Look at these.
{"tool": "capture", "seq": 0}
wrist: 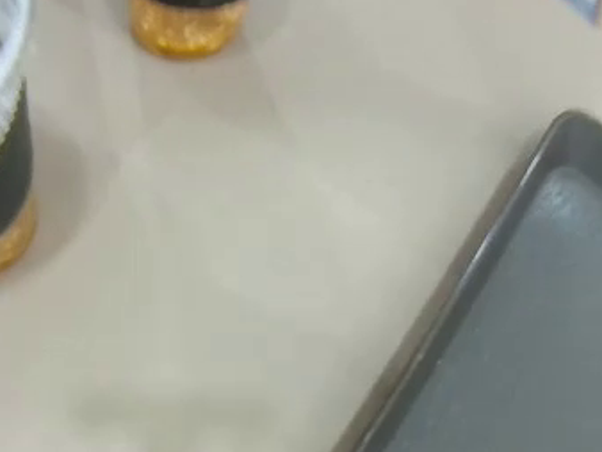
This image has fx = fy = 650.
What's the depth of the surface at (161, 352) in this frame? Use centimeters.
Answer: 27.0 cm
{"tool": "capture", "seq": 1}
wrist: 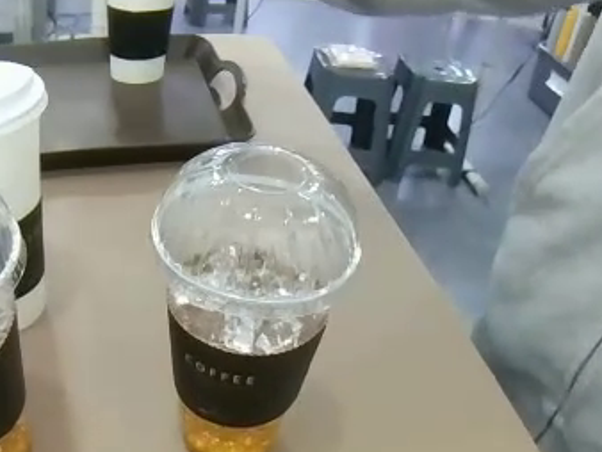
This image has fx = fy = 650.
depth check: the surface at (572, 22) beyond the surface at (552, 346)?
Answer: yes
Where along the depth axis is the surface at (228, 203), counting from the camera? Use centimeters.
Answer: 25.1 cm
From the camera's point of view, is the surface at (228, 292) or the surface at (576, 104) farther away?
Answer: the surface at (576, 104)
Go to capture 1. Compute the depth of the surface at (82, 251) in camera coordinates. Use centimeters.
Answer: 47.9 cm
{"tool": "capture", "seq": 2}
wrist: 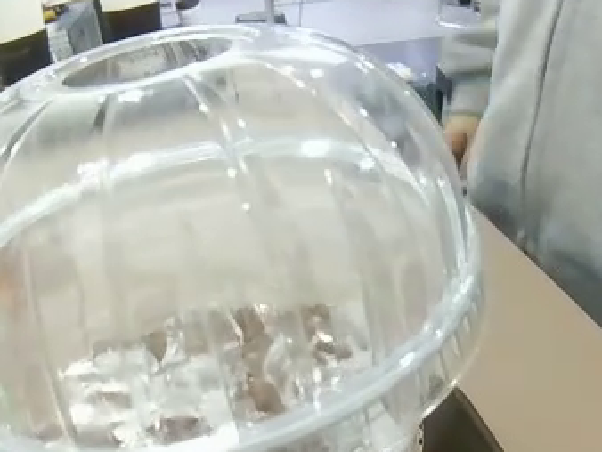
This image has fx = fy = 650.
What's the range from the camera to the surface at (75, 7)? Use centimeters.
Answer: 257.6 cm
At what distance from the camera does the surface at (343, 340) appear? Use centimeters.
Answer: 7.8 cm
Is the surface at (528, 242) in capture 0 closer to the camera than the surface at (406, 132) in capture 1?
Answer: yes
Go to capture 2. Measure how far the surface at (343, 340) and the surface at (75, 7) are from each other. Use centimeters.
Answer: 285.2 cm
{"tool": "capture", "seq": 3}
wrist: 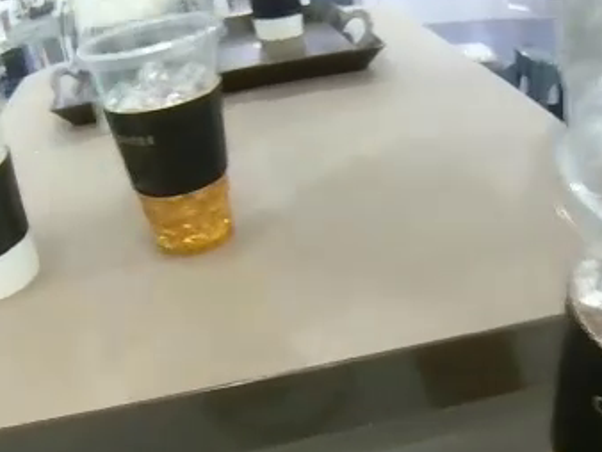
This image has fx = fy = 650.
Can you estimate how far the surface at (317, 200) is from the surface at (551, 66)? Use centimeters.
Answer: 208.3 cm
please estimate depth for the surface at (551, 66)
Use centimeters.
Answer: 225.0 cm
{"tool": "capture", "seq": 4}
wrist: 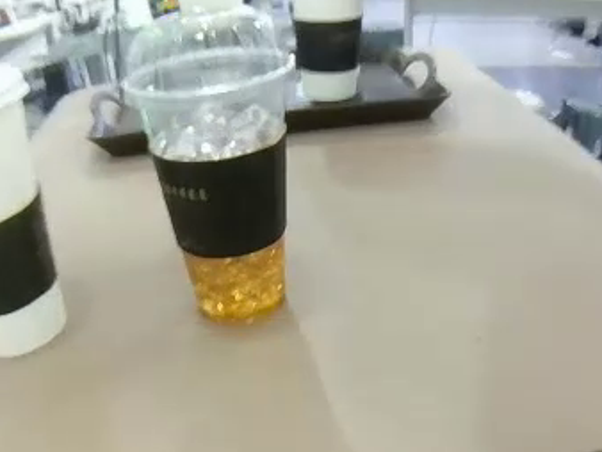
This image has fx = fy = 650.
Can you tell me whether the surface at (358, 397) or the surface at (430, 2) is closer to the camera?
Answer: the surface at (358, 397)
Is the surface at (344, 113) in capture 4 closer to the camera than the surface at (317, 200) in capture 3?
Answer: no
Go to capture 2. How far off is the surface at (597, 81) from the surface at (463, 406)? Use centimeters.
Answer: 25.3 cm
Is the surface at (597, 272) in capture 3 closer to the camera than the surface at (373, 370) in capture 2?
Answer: no
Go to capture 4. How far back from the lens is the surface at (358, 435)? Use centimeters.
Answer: 29.1 cm
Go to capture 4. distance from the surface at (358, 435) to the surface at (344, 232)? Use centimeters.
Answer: 20.3 cm
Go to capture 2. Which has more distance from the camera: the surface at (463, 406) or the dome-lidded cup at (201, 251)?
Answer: the surface at (463, 406)
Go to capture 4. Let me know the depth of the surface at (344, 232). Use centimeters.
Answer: 47.1 cm
